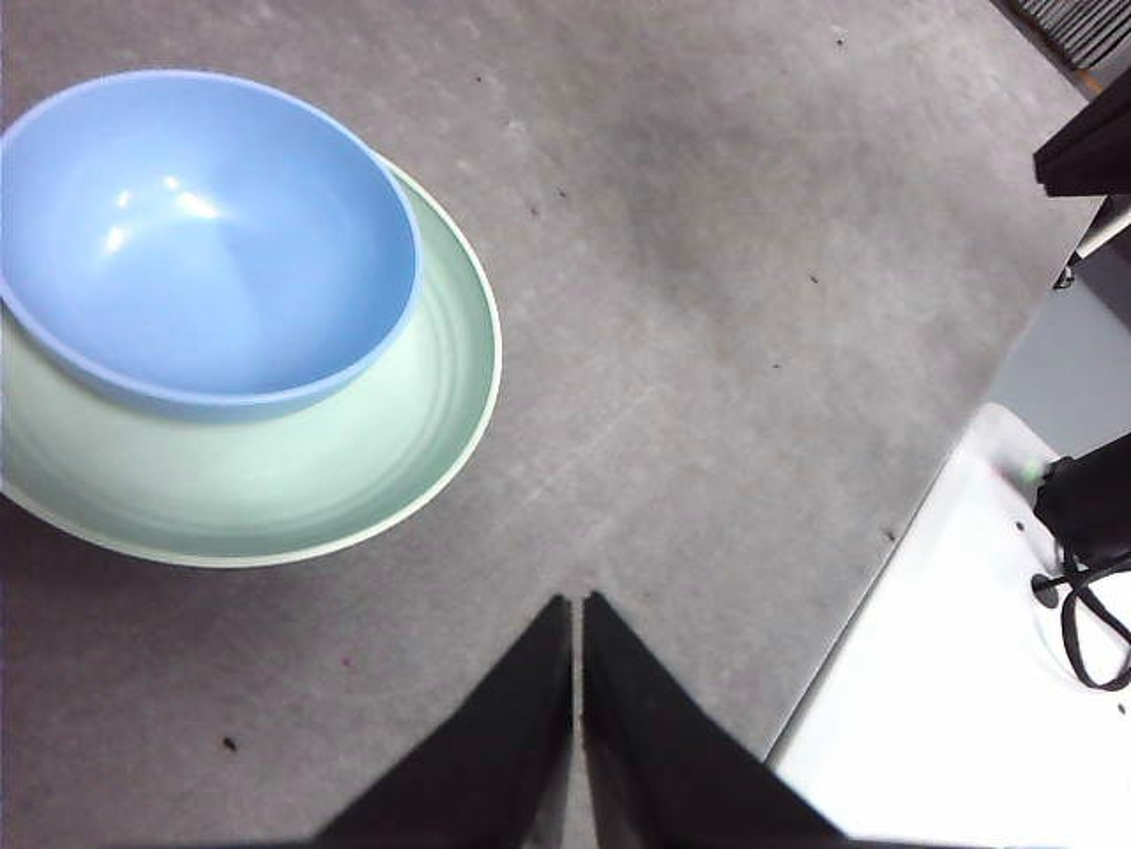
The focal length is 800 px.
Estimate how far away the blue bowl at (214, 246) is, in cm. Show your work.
True size ≈ 12.3 cm
Edge pixels: (211, 73), (211, 420)
Apparent size = 420 - 73 = 347 px
Depth = focal length · true size / apparent size = 800 · 12.3 / 347 = 28.4 cm
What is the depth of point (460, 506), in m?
0.328
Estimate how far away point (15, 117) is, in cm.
32.0
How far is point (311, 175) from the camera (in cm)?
30.4
